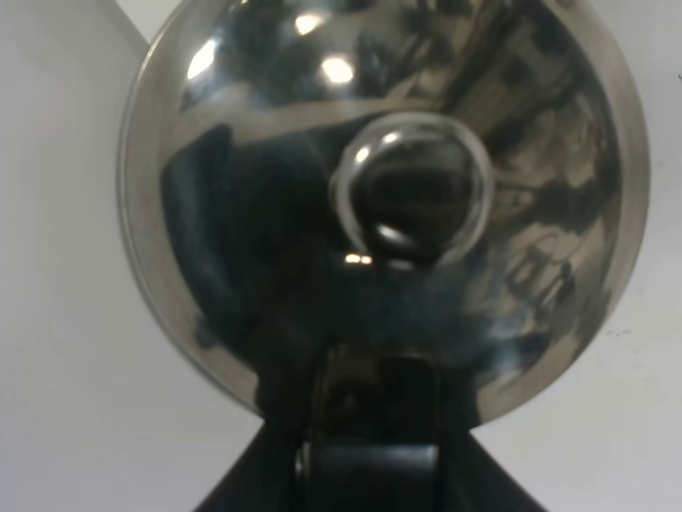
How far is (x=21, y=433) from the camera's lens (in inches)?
13.99

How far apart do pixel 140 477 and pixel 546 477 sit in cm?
20.9

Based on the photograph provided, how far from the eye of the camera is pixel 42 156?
0.323 m

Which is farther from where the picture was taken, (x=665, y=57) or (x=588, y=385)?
(x=588, y=385)

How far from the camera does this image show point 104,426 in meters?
0.347

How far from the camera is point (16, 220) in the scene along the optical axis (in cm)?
33.3

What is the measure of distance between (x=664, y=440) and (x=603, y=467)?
0.037 metres

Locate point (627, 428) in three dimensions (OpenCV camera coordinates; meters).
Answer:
(0.117, 0.071, 0.267)

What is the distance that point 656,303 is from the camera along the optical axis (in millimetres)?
225

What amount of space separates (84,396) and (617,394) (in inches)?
10.26

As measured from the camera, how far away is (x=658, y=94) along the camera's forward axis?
184 millimetres

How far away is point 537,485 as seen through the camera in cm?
32.1

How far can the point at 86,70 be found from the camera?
303 millimetres

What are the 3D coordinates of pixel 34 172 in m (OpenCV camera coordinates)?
(-0.152, -0.041, 0.325)

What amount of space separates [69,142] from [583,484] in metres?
0.295

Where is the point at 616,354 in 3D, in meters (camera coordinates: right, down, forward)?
(0.104, 0.038, 0.247)

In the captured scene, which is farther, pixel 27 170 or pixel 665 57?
pixel 27 170

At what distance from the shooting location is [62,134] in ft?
1.052

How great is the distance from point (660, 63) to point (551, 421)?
0.167 metres

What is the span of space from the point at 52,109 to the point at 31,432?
17.3 cm
